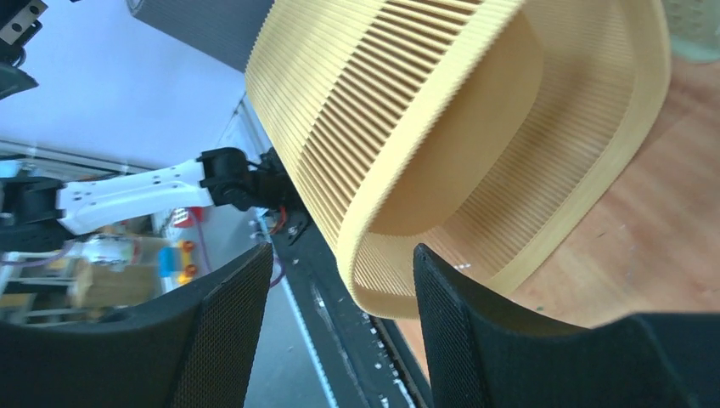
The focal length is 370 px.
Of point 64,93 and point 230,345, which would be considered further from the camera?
point 64,93

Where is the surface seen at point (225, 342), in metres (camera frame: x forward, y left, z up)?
(0.095, 0.034, -0.037)

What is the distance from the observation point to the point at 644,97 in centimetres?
28.9

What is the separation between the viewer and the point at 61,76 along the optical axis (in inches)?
26.14

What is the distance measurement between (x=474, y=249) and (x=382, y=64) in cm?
26.1

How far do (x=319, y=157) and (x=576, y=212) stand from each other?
0.829ft

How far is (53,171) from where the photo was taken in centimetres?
74.6

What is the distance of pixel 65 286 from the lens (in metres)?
4.026

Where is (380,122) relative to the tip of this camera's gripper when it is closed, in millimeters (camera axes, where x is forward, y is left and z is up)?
(44, -19, 61)

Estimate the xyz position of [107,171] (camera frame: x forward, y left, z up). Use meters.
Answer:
(0.814, 0.560, 0.069)

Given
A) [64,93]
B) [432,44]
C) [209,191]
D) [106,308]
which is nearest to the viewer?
[432,44]

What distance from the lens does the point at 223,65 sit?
77.5cm

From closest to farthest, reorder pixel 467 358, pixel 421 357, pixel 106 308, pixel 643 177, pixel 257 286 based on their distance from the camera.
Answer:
pixel 467 358, pixel 257 286, pixel 643 177, pixel 421 357, pixel 106 308

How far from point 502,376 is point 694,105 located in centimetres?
35.4

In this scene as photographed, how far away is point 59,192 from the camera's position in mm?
508

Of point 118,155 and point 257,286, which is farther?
point 118,155

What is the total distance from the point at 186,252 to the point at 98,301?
119.93 inches

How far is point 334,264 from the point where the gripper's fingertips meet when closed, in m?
0.406

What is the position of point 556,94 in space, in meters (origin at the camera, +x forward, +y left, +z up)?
(0.363, -0.200, 0.107)

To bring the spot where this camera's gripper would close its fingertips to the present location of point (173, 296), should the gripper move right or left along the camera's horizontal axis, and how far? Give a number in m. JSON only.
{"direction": "left", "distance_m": 0.039}

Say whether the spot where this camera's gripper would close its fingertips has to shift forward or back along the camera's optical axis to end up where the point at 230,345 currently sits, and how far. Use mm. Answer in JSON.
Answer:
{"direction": "back", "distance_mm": 50}

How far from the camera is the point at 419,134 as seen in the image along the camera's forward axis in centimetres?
17.1

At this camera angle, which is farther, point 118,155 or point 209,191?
point 118,155

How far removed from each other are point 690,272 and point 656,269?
0.78 inches

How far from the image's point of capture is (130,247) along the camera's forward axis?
2.983 feet

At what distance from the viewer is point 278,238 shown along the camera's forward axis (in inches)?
25.83

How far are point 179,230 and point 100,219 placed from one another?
459 millimetres
